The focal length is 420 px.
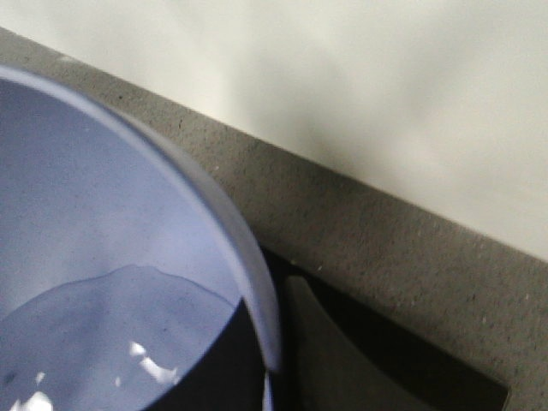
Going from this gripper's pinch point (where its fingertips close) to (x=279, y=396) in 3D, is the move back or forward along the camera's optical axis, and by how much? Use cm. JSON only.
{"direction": "back", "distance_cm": 2.5}

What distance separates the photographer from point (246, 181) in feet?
1.405

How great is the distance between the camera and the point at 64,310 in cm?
15.4

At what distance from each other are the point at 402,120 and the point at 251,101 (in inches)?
5.60

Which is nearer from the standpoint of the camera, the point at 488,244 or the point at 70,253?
the point at 70,253

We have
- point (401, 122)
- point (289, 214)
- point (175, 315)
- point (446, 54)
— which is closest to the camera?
point (175, 315)

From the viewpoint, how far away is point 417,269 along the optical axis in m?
0.347

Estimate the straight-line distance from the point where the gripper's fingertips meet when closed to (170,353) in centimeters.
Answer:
5.3

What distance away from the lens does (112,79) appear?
20.20 inches

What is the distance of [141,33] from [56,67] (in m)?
0.217

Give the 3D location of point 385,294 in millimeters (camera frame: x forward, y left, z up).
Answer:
(340, -88, -79)

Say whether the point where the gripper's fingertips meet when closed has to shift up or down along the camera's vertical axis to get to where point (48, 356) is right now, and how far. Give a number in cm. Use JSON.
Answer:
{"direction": "down", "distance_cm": 2.5}

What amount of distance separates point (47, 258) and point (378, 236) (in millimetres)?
277

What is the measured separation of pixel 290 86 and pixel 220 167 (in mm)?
138

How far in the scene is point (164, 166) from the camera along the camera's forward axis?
9.9 cm

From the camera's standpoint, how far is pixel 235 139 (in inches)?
18.04

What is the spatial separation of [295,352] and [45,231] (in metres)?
0.111

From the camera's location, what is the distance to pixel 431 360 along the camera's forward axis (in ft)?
0.999

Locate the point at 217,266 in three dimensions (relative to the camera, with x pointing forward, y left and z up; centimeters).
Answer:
(13.7, 2.0, -2.3)

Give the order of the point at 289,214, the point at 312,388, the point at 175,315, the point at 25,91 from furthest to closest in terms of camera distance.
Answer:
the point at 289,214, the point at 175,315, the point at 25,91, the point at 312,388

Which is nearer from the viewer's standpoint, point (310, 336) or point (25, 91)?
point (310, 336)

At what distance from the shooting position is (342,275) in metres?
0.355

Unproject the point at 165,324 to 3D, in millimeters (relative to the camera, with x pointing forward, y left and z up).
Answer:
(148, 39, -45)

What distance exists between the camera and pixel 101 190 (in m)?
0.143

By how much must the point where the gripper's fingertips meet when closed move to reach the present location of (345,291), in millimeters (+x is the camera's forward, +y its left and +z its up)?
(230, -56, -47)

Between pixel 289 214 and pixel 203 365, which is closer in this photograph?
pixel 203 365
